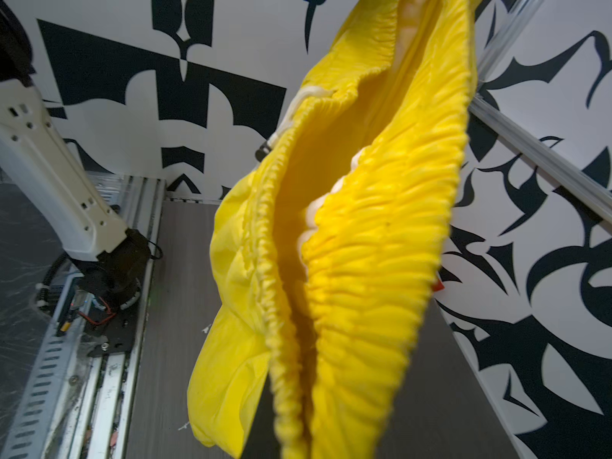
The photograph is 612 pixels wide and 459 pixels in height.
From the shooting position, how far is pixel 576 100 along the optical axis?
48.8cm

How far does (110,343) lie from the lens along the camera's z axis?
0.41m

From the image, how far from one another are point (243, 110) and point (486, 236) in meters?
0.66

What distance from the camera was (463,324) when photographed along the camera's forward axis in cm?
66.7

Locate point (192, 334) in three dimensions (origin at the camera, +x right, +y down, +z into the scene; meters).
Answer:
(-0.204, 0.178, 0.470)

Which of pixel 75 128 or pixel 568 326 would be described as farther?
pixel 75 128

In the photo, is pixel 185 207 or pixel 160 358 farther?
pixel 185 207

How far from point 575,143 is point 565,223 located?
0.14m

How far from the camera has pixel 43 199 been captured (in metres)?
0.32

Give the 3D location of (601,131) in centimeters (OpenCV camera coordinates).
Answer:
(53.2, -16.5, 45.3)

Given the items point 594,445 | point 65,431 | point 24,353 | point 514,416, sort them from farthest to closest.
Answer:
point 514,416 → point 594,445 → point 24,353 → point 65,431

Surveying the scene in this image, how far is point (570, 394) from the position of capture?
470 millimetres

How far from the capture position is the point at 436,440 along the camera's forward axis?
481mm

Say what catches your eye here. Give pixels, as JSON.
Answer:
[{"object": "open waistband", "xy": [356, 259]}]

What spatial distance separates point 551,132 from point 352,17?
62.9 cm

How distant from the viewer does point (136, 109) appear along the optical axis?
555mm

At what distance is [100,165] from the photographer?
619 millimetres

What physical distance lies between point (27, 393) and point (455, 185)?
0.56 meters
